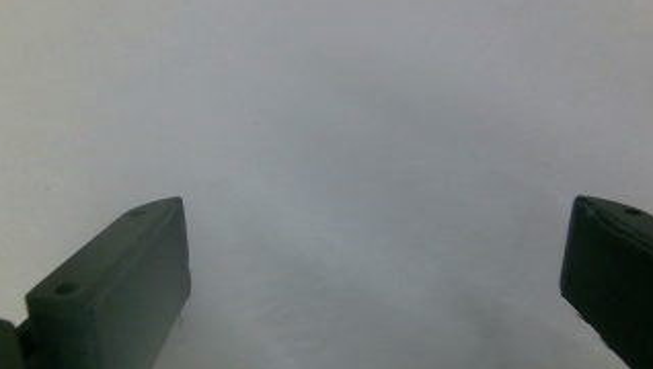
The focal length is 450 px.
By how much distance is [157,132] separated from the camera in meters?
0.149

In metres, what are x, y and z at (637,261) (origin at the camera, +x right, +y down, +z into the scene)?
(0.051, 0.013, 0.072)

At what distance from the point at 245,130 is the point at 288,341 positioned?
2.76 inches

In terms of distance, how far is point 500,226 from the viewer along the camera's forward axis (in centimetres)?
13.7

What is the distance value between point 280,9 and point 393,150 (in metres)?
0.078

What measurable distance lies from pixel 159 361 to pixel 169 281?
0.040 m

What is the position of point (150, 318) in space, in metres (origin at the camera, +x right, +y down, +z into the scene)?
(-0.031, 0.024, 0.079)

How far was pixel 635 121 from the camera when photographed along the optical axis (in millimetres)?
159

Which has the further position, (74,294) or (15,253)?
(15,253)

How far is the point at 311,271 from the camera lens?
12.8 cm

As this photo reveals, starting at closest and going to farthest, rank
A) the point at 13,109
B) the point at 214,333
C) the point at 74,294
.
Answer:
the point at 74,294 → the point at 214,333 → the point at 13,109

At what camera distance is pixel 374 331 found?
12.0cm

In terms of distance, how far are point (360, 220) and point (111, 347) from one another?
84 mm

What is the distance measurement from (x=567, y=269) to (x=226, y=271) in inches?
3.40

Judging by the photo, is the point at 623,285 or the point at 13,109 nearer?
the point at 623,285

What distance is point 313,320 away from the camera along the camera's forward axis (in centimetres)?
12.1

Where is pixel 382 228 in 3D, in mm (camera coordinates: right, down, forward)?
(17, 13, 135)

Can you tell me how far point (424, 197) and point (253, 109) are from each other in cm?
6.5

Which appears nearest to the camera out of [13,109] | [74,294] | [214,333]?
[74,294]

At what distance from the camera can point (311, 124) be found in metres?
0.153

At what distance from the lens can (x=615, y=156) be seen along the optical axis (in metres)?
0.151

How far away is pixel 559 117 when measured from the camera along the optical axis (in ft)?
0.521

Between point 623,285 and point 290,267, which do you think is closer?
point 623,285
